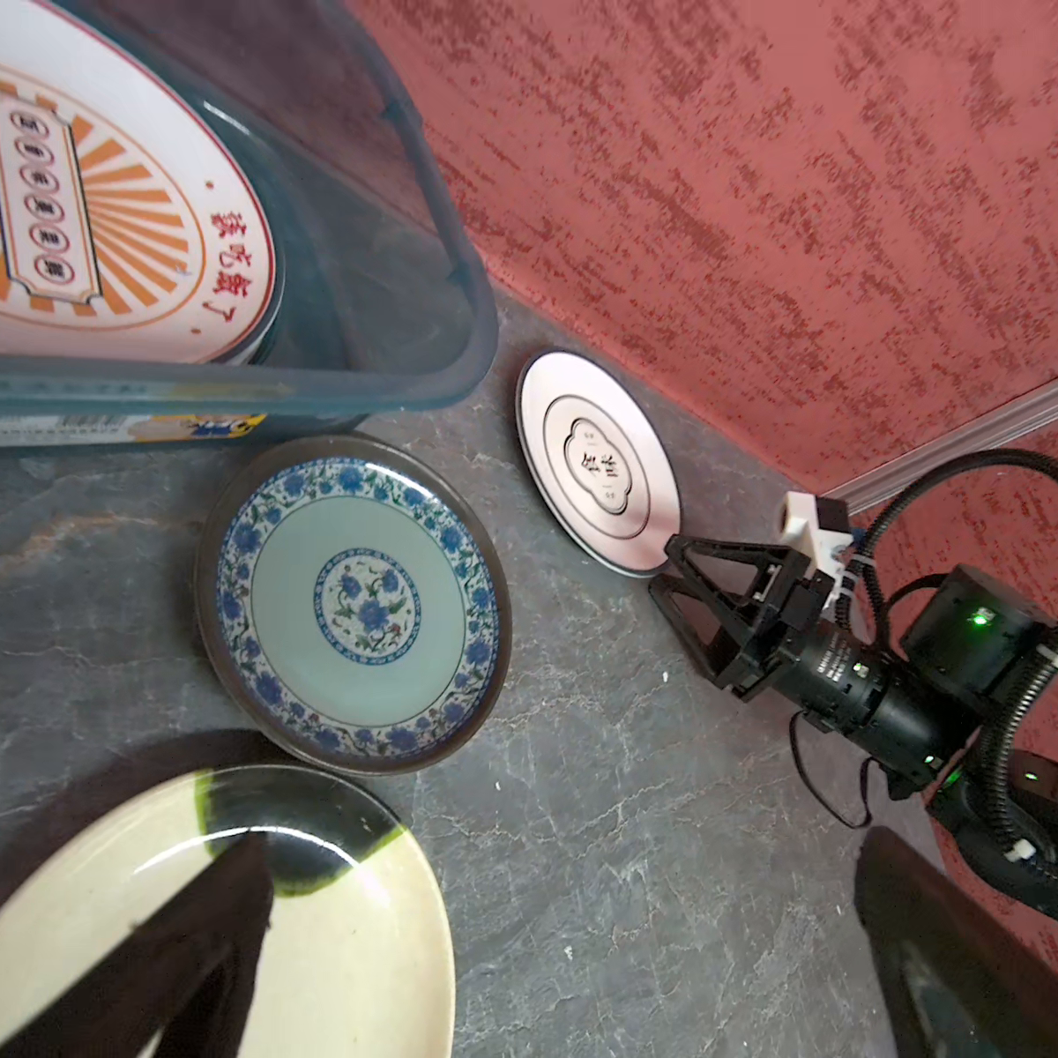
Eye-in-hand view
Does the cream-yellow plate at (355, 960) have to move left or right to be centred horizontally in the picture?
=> Right
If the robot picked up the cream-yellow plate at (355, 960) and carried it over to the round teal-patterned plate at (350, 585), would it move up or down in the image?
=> Up
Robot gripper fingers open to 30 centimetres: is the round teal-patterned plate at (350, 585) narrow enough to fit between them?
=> Yes
